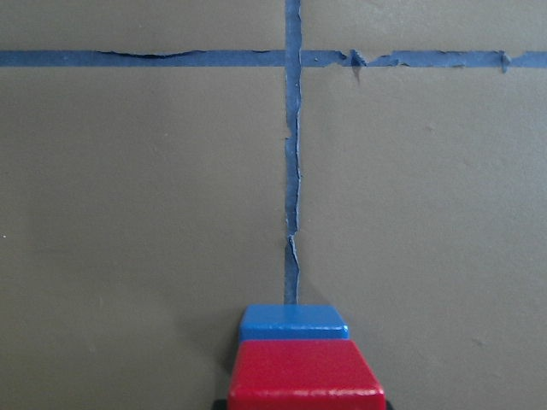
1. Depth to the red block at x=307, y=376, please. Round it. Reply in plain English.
The range from the camera to the red block at x=307, y=376 is 14 centimetres.
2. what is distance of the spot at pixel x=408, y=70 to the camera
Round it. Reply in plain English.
The camera is separated from the spot at pixel x=408, y=70 by 23 centimetres.
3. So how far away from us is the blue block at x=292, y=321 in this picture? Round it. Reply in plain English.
From the lens, the blue block at x=292, y=321 is about 19 centimetres away.
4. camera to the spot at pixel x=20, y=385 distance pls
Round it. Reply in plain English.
From the viewpoint of this photo, the spot at pixel x=20, y=385 is 23 centimetres away.
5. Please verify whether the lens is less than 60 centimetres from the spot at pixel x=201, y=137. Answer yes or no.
yes
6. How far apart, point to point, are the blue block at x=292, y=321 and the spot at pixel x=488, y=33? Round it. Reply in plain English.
Straight-line distance, the blue block at x=292, y=321 to the spot at pixel x=488, y=33: 20 centimetres.
